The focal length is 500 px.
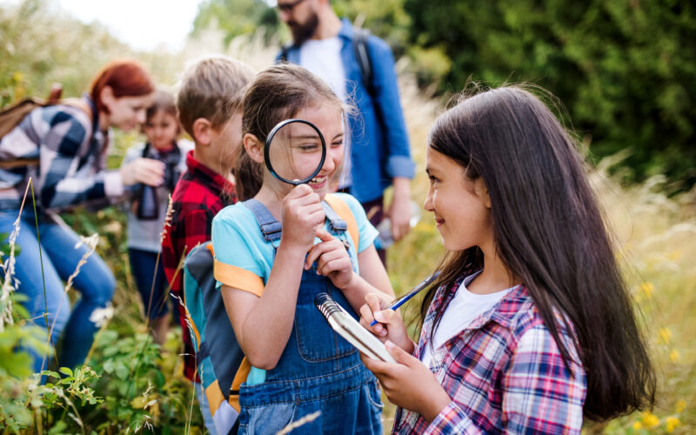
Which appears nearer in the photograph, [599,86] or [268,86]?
[268,86]

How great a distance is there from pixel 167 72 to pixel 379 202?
172 inches

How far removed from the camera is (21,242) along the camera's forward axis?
94.0 inches

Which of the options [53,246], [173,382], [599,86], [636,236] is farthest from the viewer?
[599,86]

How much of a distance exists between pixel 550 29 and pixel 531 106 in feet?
37.6

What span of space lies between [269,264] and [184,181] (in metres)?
0.88

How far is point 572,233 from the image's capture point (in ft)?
4.41

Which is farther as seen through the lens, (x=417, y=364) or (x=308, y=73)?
(x=308, y=73)

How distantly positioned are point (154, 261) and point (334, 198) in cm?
191

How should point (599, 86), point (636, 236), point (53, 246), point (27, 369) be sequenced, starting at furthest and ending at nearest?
point (599, 86)
point (636, 236)
point (53, 246)
point (27, 369)

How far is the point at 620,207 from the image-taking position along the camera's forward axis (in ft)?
22.1

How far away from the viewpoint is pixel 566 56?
10883mm

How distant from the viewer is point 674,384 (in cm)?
338

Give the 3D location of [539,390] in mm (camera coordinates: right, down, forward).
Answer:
(440, 396, 1153)

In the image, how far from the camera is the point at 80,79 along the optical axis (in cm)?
581

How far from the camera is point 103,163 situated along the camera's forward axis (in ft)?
10.5

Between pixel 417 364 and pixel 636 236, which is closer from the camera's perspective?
pixel 417 364

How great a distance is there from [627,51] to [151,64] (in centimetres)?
852

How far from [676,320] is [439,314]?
13.0 ft

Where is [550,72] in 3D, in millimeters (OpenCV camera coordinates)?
(4430, -3172, 11008)

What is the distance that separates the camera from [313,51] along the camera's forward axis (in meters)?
3.24

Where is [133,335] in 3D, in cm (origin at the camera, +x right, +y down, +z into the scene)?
(-131, 72, 306)

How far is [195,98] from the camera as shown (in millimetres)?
2242
